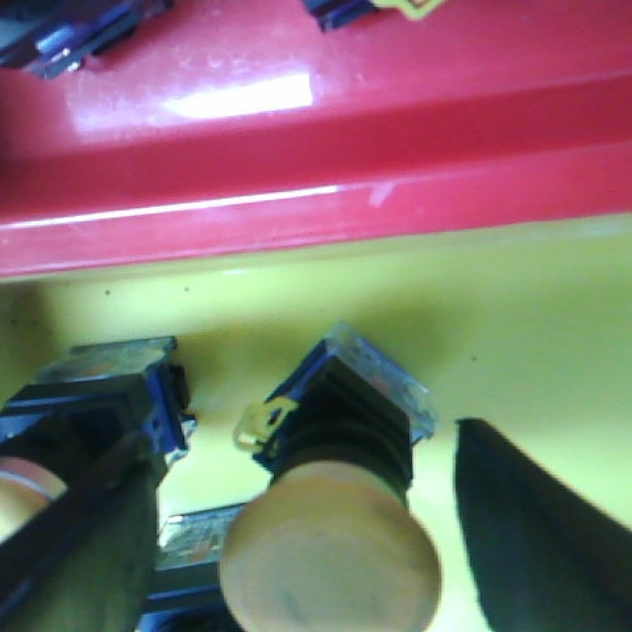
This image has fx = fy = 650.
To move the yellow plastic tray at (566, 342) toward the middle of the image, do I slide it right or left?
Left.

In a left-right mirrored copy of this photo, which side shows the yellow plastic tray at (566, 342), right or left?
Left.

